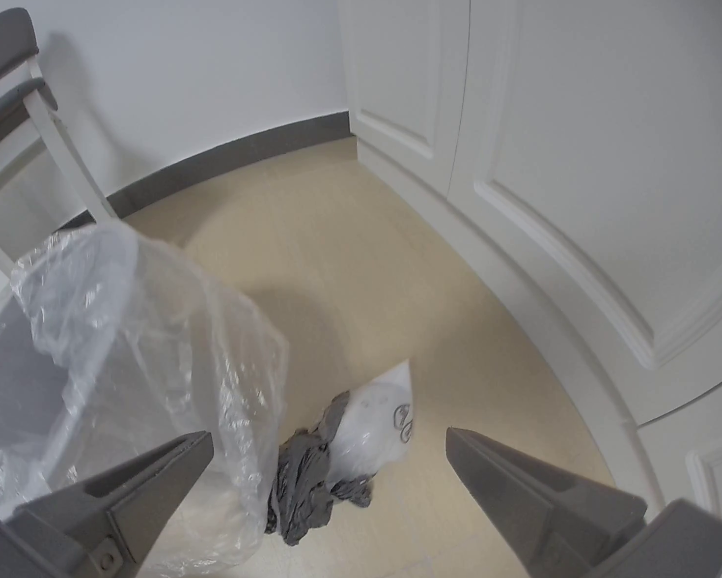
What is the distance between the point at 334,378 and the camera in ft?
1.006

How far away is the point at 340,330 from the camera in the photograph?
352mm

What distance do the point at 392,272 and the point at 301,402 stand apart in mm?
247

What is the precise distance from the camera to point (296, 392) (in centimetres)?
29.4

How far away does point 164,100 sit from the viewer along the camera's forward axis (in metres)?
0.484

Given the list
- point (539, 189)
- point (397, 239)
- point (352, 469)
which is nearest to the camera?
point (352, 469)

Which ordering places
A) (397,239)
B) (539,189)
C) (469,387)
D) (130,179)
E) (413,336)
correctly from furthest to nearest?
(130,179), (397,239), (413,336), (469,387), (539,189)

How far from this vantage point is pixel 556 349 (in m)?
0.287

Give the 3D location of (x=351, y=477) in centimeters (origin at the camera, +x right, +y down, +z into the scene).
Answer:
(-0.4, 17.5, 20.0)

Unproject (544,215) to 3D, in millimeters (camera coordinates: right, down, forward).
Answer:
(204, -82, 248)

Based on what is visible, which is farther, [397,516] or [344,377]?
[344,377]

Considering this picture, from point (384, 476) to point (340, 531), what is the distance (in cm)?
7.6

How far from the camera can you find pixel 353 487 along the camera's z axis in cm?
19.7

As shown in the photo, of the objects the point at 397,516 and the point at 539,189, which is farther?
the point at 539,189

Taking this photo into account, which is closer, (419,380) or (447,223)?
(419,380)

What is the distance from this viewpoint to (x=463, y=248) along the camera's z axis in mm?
425

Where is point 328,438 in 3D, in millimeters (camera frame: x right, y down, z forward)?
(-26, 132, 201)

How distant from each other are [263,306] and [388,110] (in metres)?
0.432

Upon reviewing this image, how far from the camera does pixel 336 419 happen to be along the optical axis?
21.6 centimetres

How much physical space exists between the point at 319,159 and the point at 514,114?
608mm

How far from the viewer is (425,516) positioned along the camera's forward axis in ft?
0.672

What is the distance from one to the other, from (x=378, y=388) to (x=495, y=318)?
23.5 centimetres

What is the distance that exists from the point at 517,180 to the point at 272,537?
477 mm
